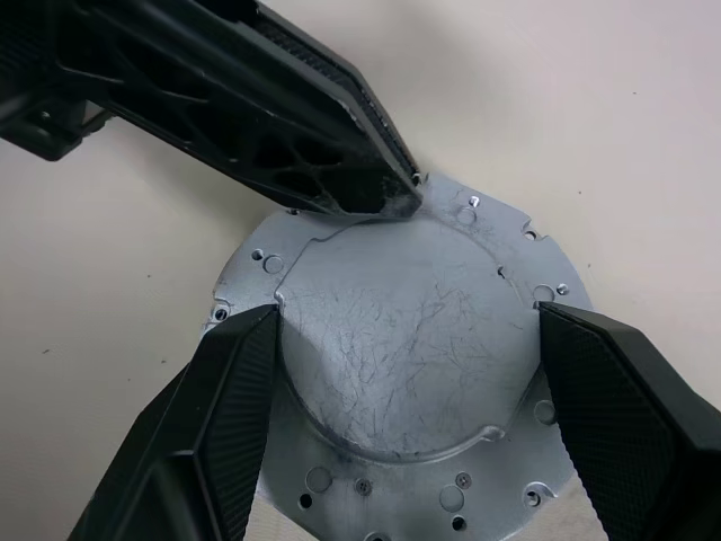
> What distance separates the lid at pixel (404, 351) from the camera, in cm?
9.3
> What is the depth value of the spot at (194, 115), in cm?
7.8
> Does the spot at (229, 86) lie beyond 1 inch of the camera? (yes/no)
yes
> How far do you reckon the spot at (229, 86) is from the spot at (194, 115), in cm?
1.0
